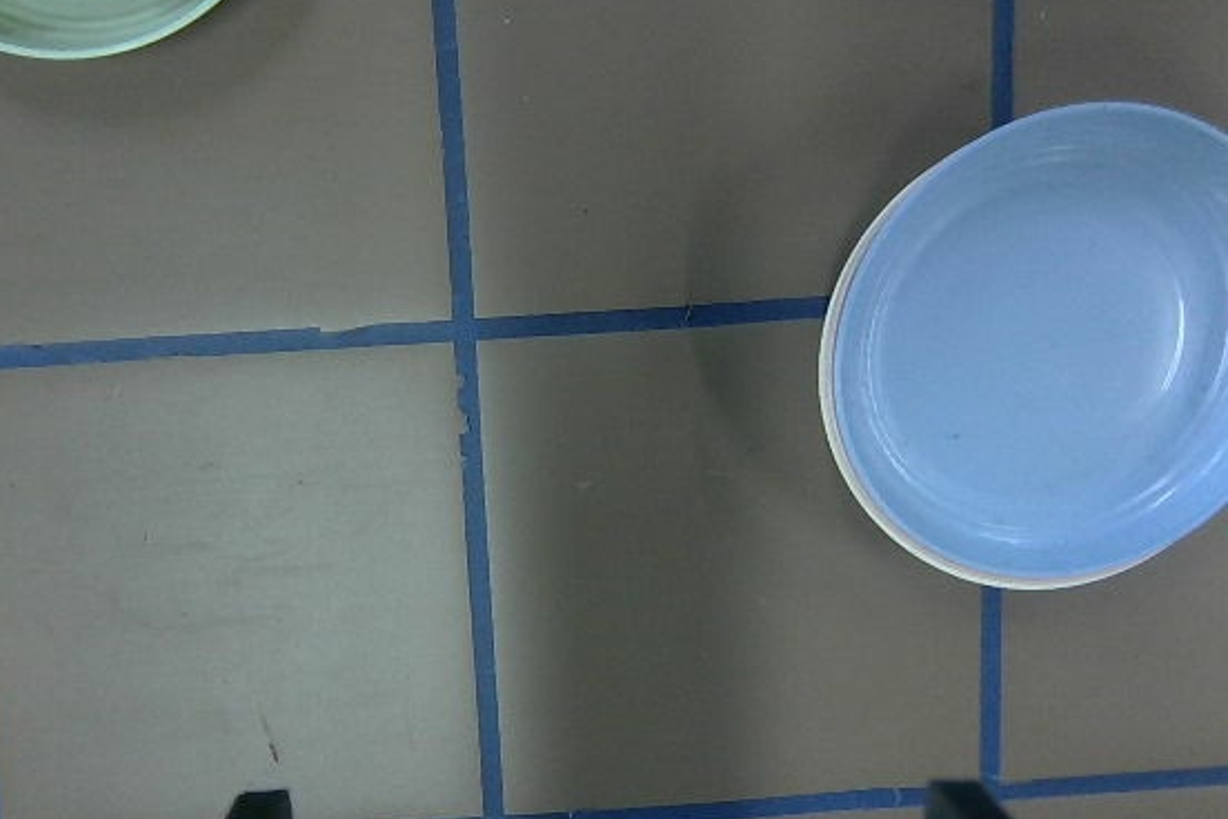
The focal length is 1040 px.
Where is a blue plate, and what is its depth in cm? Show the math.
Location: (1028, 332)
Edge pixels: (1024, 119), (1024, 586)
Size in the image = 586 - 119 = 467 px
Actual size ~ 20.4 cm
Distance = focal length * actual size / size in the image = 1040 * 20.4 / 467 = 45.4 cm
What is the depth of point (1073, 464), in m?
0.474
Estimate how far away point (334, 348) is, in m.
0.472
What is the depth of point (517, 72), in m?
0.450
